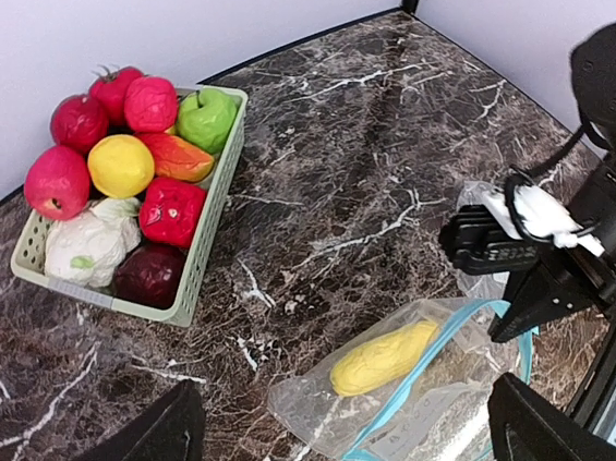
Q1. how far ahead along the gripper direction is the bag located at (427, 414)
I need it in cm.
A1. The along-axis distance from the fingertips to the bag located at (427, 414) works out to 16.3cm.

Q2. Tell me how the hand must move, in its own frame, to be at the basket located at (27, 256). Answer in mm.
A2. The fingertips will meet the basket located at (27, 256) after a gripper-frame move of 345mm left, 92mm down and 193mm forward.

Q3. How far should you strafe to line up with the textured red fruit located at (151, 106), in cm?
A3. Seen from the wrist camera, the textured red fruit located at (151, 106) is offset from the fingertips by 20.6cm left.

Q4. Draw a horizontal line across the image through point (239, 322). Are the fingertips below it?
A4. Yes.

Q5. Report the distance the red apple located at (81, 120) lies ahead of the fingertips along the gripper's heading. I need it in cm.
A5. The gripper's remaining advance to be level with the red apple located at (81, 120) is 26.8cm.

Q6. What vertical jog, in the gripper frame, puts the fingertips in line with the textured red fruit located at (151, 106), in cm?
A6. In the gripper's frame, the vertical correction needed to align with the textured red fruit located at (151, 106) is 3.7cm up.

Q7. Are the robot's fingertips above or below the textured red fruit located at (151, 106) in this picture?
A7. The robot's fingertips appear below the textured red fruit located at (151, 106) in the picture.

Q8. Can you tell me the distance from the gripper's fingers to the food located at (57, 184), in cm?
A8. The gap from the gripper tips to the food located at (57, 184) is around 35.0cm.

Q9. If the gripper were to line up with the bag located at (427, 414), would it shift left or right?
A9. Horizontally, the bag located at (427, 414) is offset from the gripper to the right.

